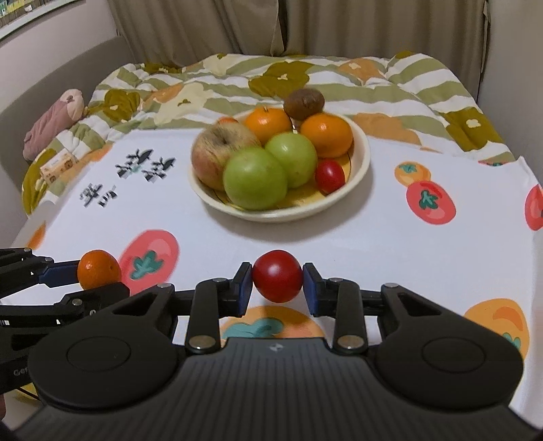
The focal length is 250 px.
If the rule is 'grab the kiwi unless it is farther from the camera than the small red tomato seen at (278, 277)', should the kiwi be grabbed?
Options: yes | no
no
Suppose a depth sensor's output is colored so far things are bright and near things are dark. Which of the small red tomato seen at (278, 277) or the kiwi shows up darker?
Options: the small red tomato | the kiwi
the small red tomato
